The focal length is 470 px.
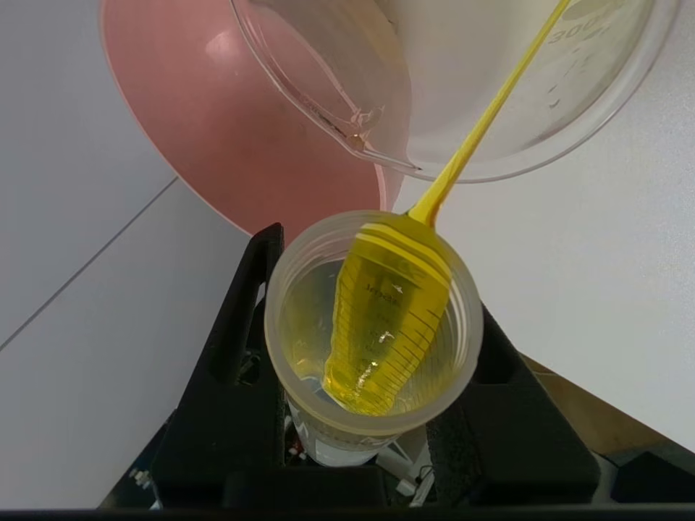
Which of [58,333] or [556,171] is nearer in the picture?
[556,171]

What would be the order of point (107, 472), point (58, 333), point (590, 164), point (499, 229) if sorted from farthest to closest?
point (107, 472), point (58, 333), point (499, 229), point (590, 164)

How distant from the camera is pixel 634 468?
2118mm

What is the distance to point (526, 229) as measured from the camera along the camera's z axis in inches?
10.28

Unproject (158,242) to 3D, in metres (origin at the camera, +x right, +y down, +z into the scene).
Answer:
(-0.174, -0.016, 0.415)

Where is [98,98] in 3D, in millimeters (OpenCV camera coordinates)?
(-159, -104, 282)

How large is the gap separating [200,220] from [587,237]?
0.348 m

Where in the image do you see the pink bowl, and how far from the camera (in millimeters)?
[230, 130], 257 millimeters

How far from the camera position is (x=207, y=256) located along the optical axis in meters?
0.508

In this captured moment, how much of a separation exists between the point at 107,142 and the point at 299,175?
15.0cm

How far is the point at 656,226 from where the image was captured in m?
0.217

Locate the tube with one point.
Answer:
(374, 325)

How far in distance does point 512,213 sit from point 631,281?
66mm

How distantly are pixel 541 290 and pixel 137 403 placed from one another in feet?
1.469

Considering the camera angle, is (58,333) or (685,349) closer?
(685,349)

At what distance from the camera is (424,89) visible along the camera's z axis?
0.231 metres

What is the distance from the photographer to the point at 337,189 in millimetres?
249

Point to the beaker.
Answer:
(498,145)

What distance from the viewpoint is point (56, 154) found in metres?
0.275

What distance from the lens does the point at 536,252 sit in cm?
27.1
